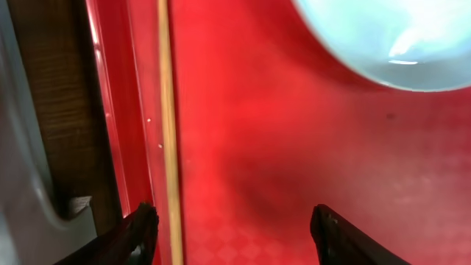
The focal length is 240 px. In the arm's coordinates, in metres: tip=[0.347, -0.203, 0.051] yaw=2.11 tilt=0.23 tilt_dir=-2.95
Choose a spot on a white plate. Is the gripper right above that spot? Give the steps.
White plate: pixel (399, 40)
Where the gripper would land: (226, 163)
Gap right in the picture ~ 0.102 m
Gap up in the picture ~ 0.077 m
Picture right, in the arm's axes = (cos(yaw), sin(yaw)) = (cos(2.11), sin(2.11)) = (-0.513, 0.858)
Picture up, in the arm's axes = (-sin(yaw), cos(yaw)) = (-0.858, -0.513)
Move = gap right * picture right + gap up * picture up = 0.102 * (-0.513, 0.858) + 0.077 * (-0.858, -0.513) = (-0.118, 0.048) m
Goal = tip + move = (0.347, -0.203) + (-0.118, 0.048) = (0.229, -0.155) m
Length of the move = sqrt((-0.118)**2 + 0.048**2) = 0.127 m
Lined up (within 0.02 m)? 0.127 >= 0.02, so no
